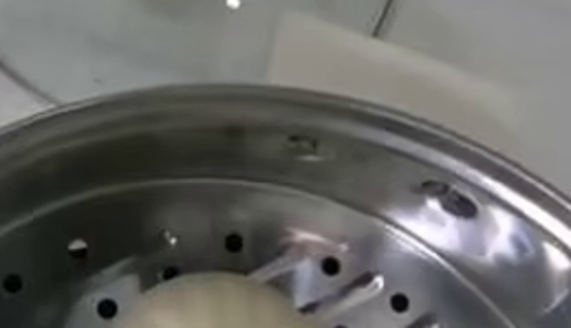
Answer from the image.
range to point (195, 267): 9.8 inches
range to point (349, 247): 10.0 inches
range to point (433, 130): 7.9 inches
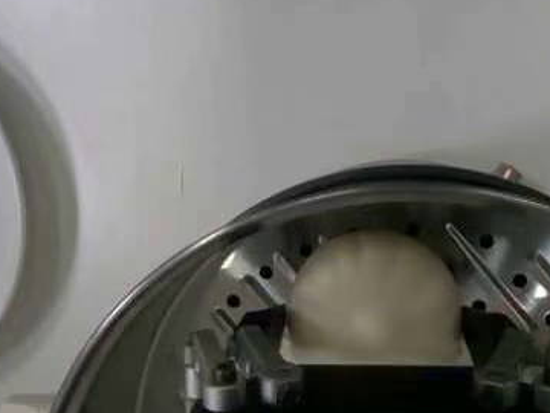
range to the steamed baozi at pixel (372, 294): 8.9 inches
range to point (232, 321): 10.2 inches
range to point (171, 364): 10.4 inches
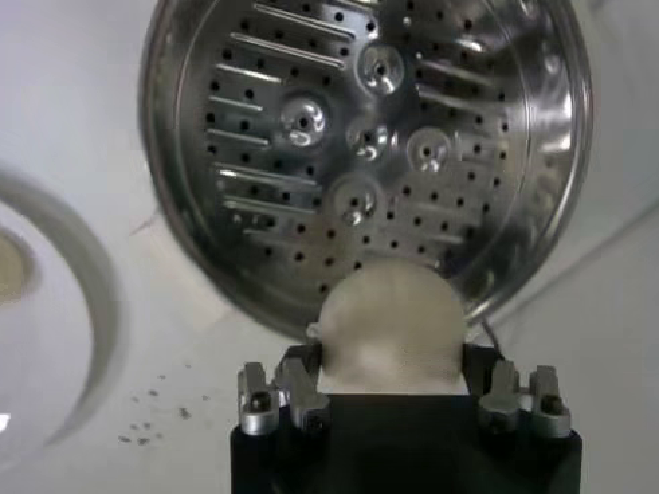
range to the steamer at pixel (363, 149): 13.6 inches
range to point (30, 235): 17.8 inches
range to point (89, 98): 17.9 inches
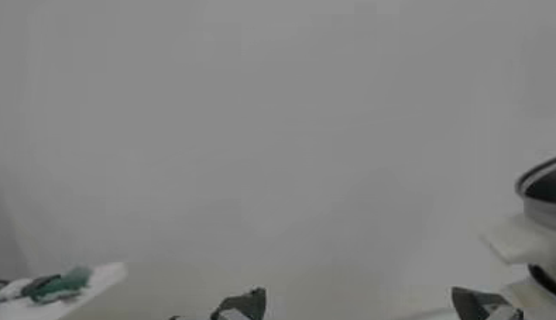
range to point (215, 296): 28.6 inches
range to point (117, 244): 29.3 inches
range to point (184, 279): 28.8 inches
